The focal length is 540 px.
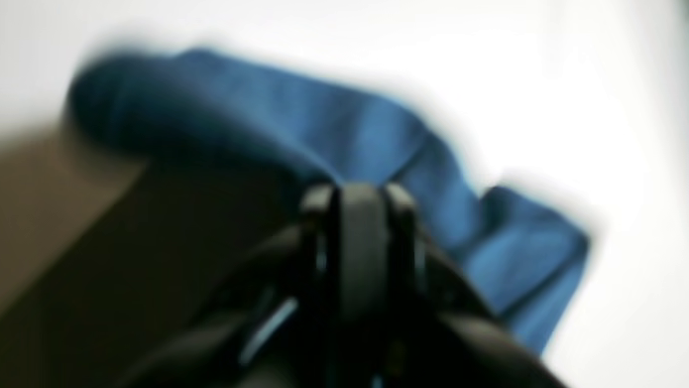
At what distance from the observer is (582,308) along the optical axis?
38.6 centimetres

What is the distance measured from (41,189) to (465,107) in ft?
0.810

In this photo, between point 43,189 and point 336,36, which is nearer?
point 43,189

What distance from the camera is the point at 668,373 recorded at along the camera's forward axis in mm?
445

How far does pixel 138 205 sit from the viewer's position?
0.706 feet

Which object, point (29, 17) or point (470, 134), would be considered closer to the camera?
point (29, 17)

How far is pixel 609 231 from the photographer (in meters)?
0.426

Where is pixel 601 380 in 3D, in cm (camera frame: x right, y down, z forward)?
(19.1, 13.8, 38.6)

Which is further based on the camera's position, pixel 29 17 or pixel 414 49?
pixel 414 49

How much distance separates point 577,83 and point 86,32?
0.356 metres

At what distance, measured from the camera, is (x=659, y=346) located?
1.454 ft

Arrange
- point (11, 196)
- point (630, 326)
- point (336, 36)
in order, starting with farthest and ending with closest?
point (630, 326)
point (336, 36)
point (11, 196)

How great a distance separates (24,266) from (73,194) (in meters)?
0.032

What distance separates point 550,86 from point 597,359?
0.206m

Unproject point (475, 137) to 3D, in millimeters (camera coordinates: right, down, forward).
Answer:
(84, -35, 351)

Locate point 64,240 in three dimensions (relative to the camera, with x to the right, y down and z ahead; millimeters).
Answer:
(-105, 18, 202)

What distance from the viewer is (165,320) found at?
0.208 metres

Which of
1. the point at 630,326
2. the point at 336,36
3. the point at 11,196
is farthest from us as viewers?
the point at 630,326

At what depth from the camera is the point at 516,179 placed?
36.8 cm

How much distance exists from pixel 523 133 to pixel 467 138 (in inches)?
2.37

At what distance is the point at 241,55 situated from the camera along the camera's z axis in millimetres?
261

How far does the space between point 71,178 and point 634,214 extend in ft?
1.404

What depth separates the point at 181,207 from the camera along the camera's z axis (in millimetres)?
224
